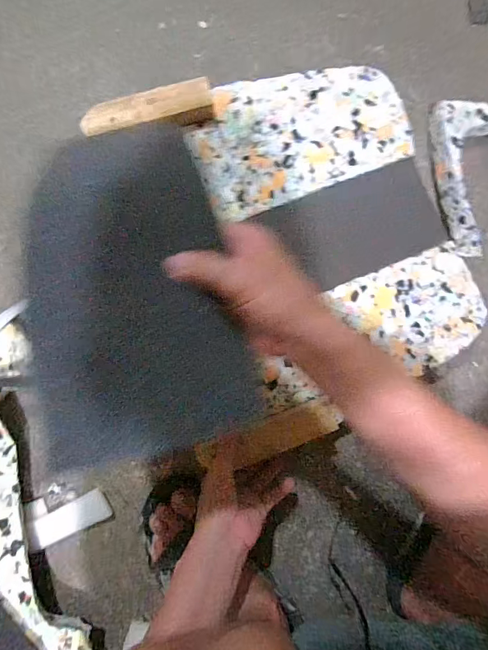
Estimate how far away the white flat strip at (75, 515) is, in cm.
49.9
